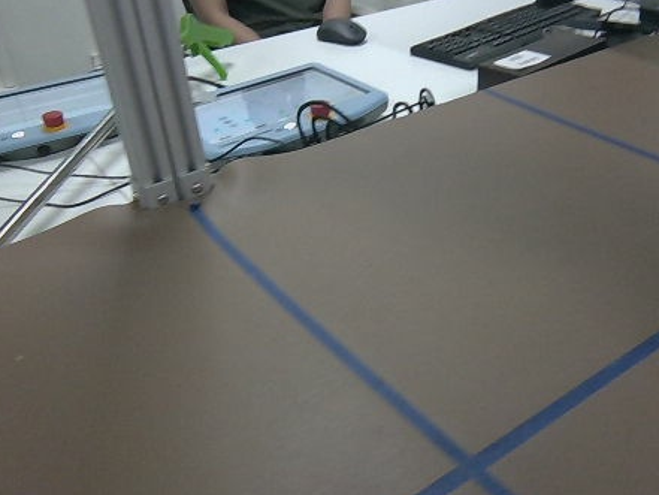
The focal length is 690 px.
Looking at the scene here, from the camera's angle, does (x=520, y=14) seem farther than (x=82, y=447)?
Yes

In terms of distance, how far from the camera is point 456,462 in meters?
0.343

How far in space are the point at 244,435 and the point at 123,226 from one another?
0.238 meters

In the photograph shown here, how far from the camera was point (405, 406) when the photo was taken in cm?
37.5

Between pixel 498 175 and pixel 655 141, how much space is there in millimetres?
140

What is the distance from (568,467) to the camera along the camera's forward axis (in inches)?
13.10

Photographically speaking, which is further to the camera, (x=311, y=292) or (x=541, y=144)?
(x=541, y=144)

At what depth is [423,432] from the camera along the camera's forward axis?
359mm

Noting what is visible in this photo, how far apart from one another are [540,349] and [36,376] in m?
0.297

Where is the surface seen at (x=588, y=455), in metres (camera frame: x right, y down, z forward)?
(0.127, 0.102, 0.336)

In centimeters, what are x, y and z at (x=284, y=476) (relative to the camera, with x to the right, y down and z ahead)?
(-2.2, 11.3, 35.0)

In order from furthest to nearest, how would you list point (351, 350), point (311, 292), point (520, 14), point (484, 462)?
point (520, 14)
point (311, 292)
point (351, 350)
point (484, 462)

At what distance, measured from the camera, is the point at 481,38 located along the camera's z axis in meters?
1.006

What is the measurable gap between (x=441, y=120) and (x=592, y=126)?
0.132 metres

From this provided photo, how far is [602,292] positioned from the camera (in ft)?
1.392

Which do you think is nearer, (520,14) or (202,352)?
(202,352)

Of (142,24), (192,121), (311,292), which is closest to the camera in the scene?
(311,292)

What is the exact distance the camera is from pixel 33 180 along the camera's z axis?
0.851 meters

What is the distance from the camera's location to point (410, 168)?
0.566 metres

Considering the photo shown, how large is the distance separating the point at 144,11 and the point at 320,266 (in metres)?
0.230

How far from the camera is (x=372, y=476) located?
1.126ft

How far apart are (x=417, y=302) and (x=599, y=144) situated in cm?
24.4

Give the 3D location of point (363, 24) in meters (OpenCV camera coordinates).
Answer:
(0.055, -0.356, 1.098)
